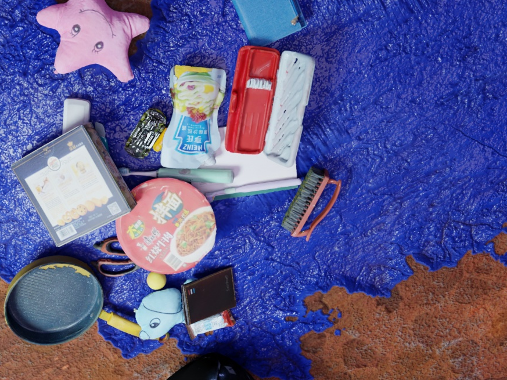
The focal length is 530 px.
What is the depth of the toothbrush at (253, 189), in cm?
104.3
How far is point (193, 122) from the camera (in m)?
0.96
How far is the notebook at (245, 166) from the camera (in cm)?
103.7
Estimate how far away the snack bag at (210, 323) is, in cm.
115.0
